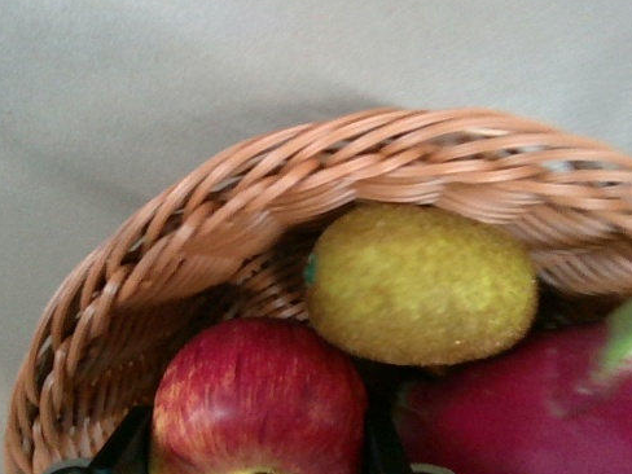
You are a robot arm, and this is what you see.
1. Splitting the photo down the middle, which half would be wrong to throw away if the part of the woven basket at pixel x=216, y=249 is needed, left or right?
Left.
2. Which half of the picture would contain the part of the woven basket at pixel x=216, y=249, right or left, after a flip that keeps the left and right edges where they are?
Left.
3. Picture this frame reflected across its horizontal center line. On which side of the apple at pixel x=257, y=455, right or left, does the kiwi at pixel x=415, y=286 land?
Right.
